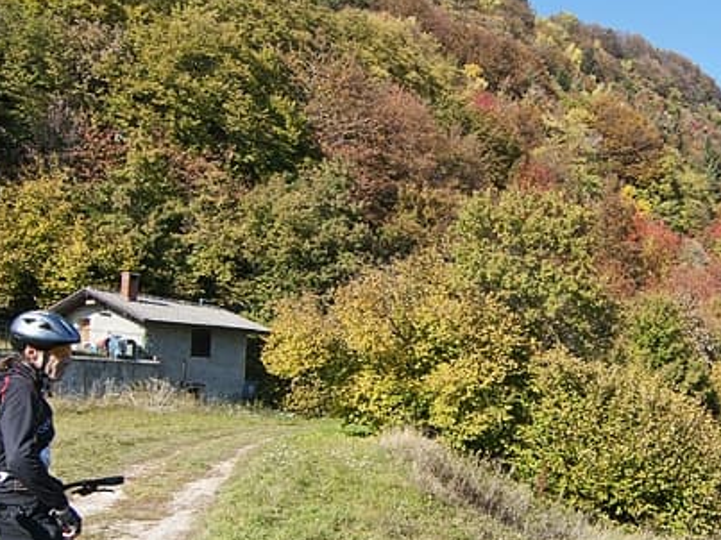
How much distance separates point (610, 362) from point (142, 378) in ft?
57.2

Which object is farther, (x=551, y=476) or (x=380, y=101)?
(x=380, y=101)

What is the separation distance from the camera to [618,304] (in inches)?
1374

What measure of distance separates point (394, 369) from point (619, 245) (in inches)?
1321

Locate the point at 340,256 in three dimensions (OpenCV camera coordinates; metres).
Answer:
(-0.65, -0.53, 40.03)

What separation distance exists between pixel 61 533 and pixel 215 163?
41230mm

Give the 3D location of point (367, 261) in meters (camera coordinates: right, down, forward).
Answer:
(0.61, -0.29, 40.51)

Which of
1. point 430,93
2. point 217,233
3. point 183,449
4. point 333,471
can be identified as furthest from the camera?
point 430,93

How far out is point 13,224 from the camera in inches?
1533

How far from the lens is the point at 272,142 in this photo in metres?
46.9

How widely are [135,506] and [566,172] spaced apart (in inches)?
2140

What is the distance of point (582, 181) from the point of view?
61.2 meters

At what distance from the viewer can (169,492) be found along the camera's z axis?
45.5 ft

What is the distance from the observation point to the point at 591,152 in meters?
71.0

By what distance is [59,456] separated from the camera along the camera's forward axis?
1644 centimetres

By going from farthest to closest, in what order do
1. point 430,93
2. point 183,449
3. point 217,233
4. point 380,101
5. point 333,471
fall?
point 430,93
point 380,101
point 217,233
point 183,449
point 333,471

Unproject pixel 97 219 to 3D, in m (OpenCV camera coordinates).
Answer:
(-11.58, -2.11, 41.21)

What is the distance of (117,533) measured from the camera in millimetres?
11084

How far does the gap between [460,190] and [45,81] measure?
886 inches

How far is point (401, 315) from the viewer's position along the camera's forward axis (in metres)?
25.2

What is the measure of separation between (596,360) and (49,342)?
2678 cm

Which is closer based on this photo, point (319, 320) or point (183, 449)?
point (183, 449)

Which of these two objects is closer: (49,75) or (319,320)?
(319,320)
